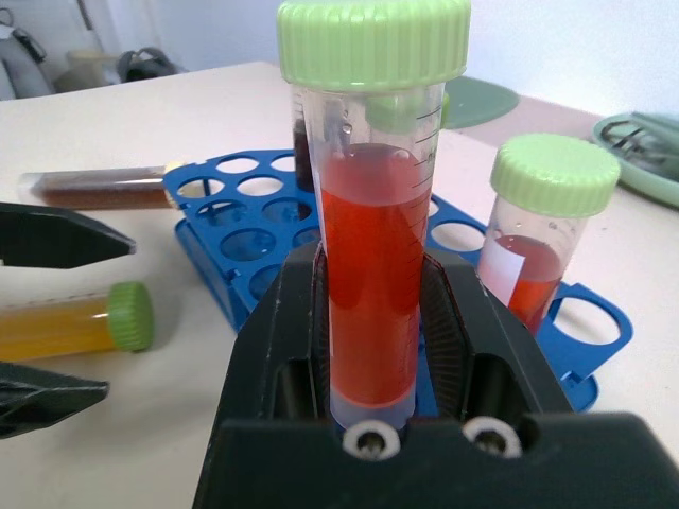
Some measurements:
Query: Which is closer to where the photo was taken from, the spot at pixel (20,369) or the spot at pixel (631,111)?
Result: The spot at pixel (20,369) sits closer.
Query: Find which of the red tube @ (371,276) and the spot at pixel (55,334) lies farther from the camera.
Result: My answer is the spot at pixel (55,334).
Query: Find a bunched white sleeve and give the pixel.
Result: This photo doesn't show any bunched white sleeve.
